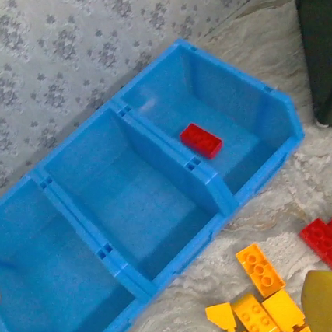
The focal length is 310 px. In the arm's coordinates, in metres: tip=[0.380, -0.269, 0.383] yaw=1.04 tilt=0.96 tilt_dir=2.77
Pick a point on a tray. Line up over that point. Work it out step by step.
Tray: at (124, 115)
Spot straight below the gripper: (210, 328)
Gap right in the image: about -0.088 m
Gap up in the image: about 0.272 m
Image right, in the arm's axes = (cos(yaw), sin(yaw)) = (cos(1.04), sin(1.04)) = (0.506, 0.862)
Image up, in the arm's axes = (-sin(yaw), cos(yaw)) = (-0.862, 0.506)
Move = gap right * image right + gap up * image up = -0.088 * (0.506, 0.862) + 0.272 * (-0.862, 0.506) = (-0.279, 0.062) m
Goal = tip + move = (0.380, -0.269) + (-0.279, 0.062) = (0.101, -0.207) m
Length of the move = sqrt((-0.279)^2 + 0.062^2) = 0.286 m
Lined up already (within 0.02 m)? 0.286 >= 0.02, so no
